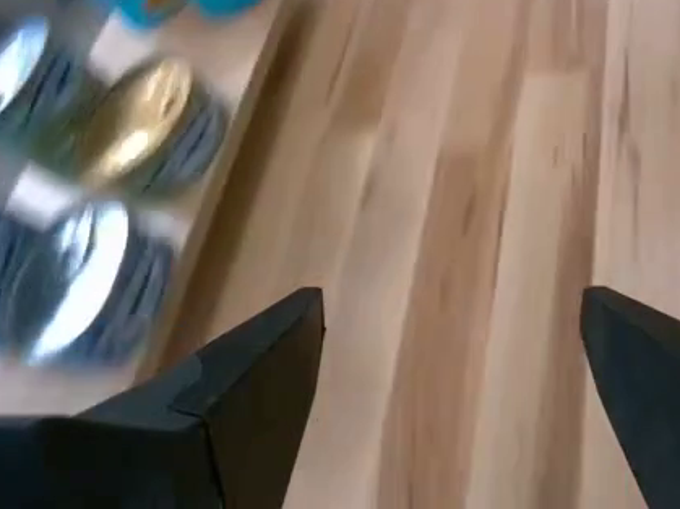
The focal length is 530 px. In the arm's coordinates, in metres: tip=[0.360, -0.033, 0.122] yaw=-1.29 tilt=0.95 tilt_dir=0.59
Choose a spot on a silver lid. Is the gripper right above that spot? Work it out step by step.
Silver lid: at (5, 70)
Going straight down, the gripper lands at: (564, 420)
Offset right in the image ~ -0.288 m
Offset up in the image ~ 0.207 m
Image right, in the arm's axes = (cos(yaw), sin(yaw)) = (cos(-1.29), sin(-1.29)) = (0.277, -0.961)
Image up, in the arm's axes = (-sin(yaw), cos(yaw)) = (0.961, 0.277)
Move = offset right * image right + offset up * image up = -0.288 * (0.277, -0.961) + 0.207 * (0.961, 0.277) = (0.119, 0.334) m
New position = tip + move = (0.360, -0.033) + (0.119, 0.334) = (0.479, 0.301) m
Distance to move = sqrt(0.119**2 + 0.334**2) = 0.355 m
Lined up (within 0.02 m)? 0.355 >= 0.02, so no
